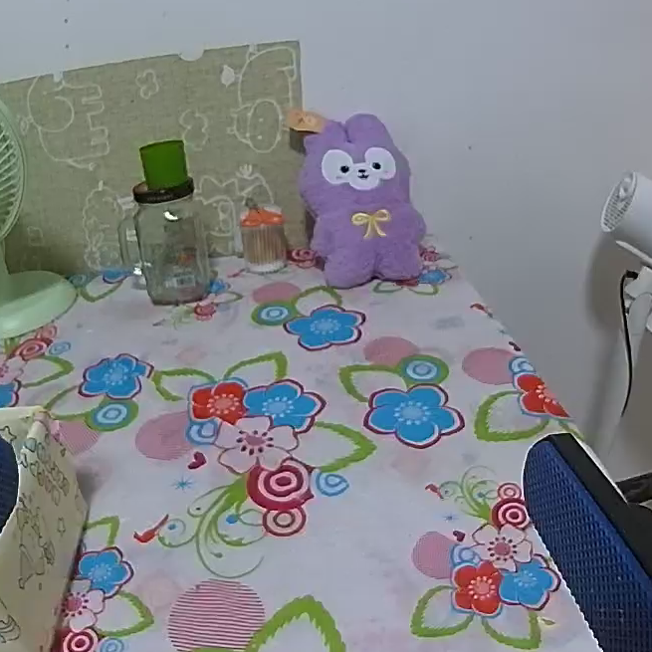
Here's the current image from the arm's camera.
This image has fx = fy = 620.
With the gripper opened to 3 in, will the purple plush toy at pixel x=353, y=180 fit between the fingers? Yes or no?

no

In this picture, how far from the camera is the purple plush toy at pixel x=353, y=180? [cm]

72.0 cm

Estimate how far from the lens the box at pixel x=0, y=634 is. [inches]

9.9 in

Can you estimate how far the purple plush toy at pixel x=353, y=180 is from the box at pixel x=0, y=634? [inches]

23.6 in

